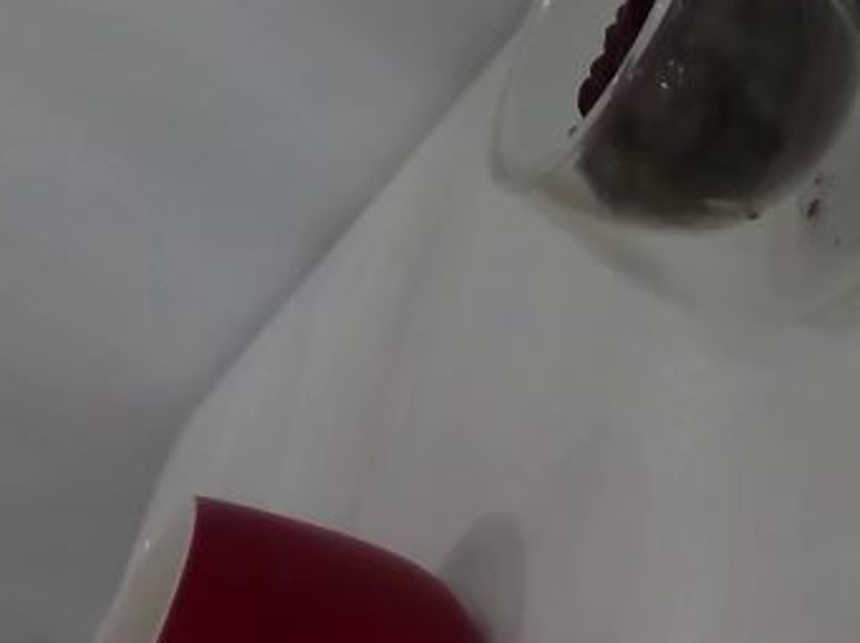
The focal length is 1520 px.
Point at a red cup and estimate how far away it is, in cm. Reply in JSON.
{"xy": [245, 611], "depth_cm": 34.1}
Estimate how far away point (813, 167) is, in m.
0.288
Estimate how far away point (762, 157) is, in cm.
28.0
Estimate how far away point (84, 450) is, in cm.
102.3
